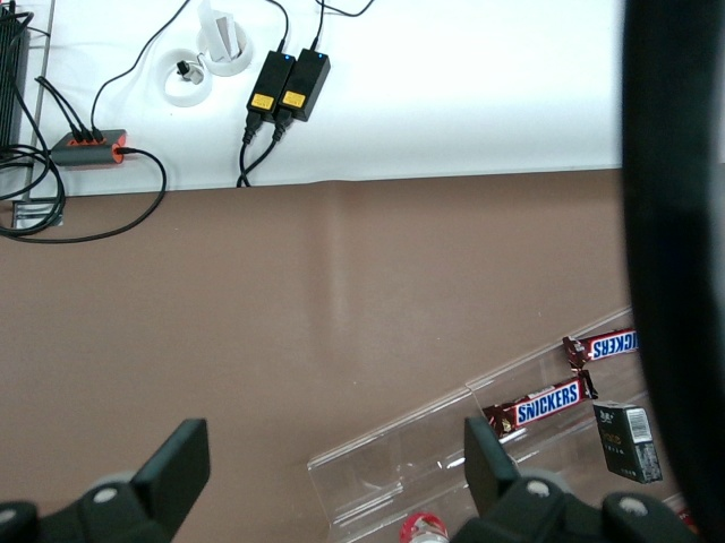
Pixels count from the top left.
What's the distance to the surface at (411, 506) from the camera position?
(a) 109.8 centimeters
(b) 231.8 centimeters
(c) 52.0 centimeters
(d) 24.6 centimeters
(c)
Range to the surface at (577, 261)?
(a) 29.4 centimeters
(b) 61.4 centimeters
(b)
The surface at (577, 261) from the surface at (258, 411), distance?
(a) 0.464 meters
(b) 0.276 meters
(a)
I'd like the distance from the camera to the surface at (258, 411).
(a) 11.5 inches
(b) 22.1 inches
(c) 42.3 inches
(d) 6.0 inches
(b)
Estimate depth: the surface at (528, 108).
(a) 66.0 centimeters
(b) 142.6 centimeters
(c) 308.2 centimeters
(a)
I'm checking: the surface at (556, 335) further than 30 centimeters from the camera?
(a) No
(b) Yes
(b)
